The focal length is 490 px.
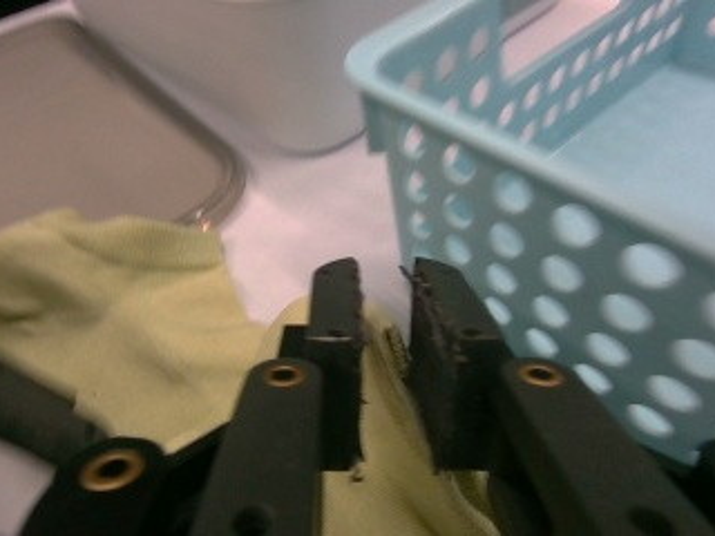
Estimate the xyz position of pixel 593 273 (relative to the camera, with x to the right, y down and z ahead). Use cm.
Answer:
(4.8, 0.1, 10.1)

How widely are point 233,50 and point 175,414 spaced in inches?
5.68

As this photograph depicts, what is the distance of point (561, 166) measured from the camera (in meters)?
0.09

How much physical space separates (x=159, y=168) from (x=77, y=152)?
0.195ft

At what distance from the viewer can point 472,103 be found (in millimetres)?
160

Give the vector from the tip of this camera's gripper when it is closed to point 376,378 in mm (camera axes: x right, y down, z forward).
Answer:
(0, 23, 19)

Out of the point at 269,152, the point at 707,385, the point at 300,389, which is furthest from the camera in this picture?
the point at 269,152

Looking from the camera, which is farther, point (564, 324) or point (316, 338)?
point (564, 324)

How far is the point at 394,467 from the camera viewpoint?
0.11 m

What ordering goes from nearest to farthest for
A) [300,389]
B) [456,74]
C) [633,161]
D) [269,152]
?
1. [300,389]
2. [456,74]
3. [633,161]
4. [269,152]

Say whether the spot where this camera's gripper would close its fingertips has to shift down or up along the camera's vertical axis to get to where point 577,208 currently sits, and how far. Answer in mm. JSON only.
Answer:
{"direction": "up", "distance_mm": 18}

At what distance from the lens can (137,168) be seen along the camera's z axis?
243 mm

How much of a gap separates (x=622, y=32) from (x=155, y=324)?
0.712 ft

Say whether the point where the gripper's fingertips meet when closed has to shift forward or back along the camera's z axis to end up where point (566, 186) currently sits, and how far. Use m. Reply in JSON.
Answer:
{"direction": "back", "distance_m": 0.023}

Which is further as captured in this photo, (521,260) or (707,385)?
(521,260)

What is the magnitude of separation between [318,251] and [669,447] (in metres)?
0.13

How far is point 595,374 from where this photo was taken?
12.2cm

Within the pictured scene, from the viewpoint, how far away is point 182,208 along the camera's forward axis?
0.716 feet

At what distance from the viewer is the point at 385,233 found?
197 mm

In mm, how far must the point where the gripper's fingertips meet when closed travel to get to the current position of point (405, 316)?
59

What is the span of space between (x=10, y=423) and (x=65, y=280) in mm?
73

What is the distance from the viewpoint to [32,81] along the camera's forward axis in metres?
0.32

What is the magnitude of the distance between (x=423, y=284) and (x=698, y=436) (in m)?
0.07

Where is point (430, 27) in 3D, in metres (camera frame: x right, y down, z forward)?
(0.020, -0.066, 0.133)

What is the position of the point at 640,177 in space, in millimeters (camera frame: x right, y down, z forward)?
(113, -36, 197)

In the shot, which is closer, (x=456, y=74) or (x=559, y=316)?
(x=559, y=316)

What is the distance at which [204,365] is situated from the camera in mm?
158
